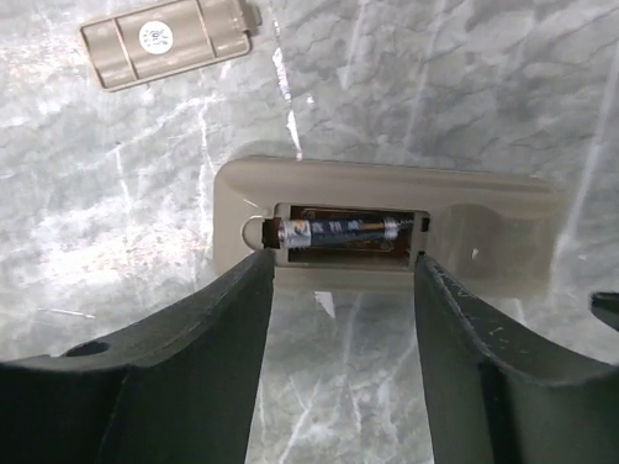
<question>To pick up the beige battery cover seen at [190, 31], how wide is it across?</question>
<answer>2.4 cm</answer>
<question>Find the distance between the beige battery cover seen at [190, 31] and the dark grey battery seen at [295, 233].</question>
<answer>8.1 cm</answer>
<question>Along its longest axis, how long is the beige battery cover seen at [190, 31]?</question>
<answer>6.2 cm</answer>
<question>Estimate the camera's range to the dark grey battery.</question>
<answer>16.8 cm</answer>
